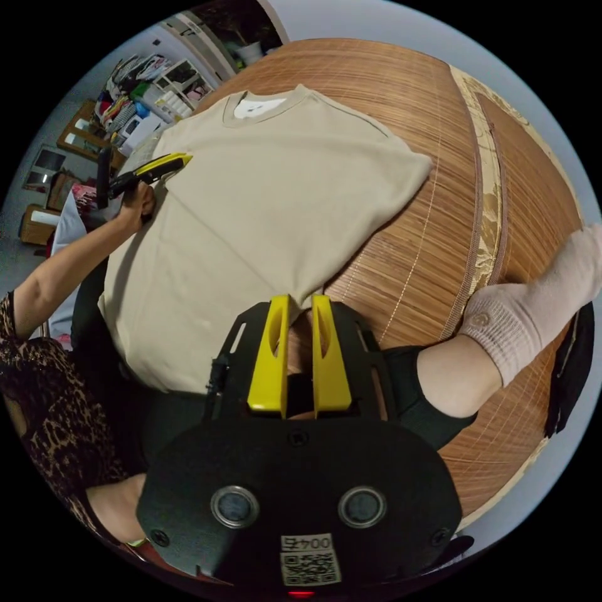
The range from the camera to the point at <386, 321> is 19.3 centimetres.
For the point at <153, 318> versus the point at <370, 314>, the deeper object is the point at <153, 318>.
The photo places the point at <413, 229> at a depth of 18.0 centimetres.
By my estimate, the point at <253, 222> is 21.5 centimetres from the camera.
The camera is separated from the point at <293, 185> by 20.0 centimetres.
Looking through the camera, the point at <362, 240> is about 17.4 centimetres away.
